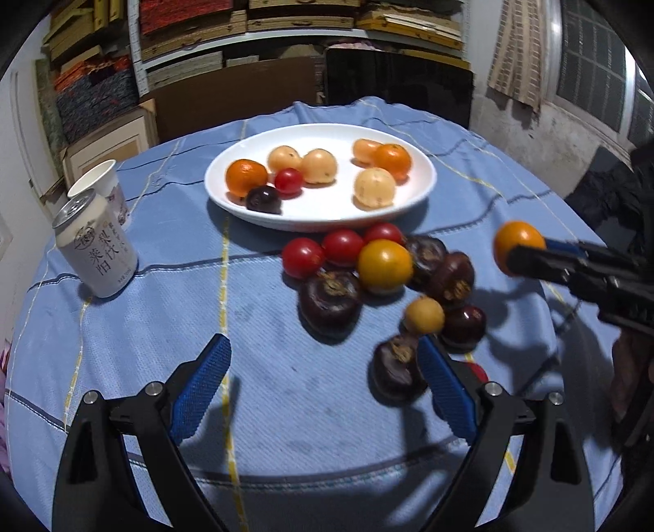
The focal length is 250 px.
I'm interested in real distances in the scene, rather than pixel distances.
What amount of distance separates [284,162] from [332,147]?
0.118 metres

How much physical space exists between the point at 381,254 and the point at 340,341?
6.1cm

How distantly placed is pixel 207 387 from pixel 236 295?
0.099 metres

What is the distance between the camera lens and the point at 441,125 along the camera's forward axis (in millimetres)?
451

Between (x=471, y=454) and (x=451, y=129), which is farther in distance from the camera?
(x=451, y=129)

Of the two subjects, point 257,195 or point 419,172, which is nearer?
point 257,195

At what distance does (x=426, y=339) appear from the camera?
10.3 cm

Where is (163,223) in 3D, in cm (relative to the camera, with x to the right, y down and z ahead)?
(-18.1, -5.3, 24.0)

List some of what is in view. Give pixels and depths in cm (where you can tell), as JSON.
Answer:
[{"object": "white plate", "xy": [421, 180]}, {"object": "dark fruit", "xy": [395, 364], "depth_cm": 12.1}]

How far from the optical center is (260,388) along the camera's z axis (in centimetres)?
13.4

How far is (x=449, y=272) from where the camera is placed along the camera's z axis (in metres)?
0.151

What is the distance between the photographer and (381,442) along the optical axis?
0.111 metres

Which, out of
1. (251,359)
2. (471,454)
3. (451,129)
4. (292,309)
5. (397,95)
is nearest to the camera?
(471,454)

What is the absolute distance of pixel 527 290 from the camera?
170mm

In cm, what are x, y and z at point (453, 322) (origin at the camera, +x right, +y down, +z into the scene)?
(8.2, 3.3, 14.0)

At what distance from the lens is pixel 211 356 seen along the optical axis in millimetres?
92

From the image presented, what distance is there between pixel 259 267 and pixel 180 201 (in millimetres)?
167

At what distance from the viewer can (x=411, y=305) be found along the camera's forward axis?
0.483 ft
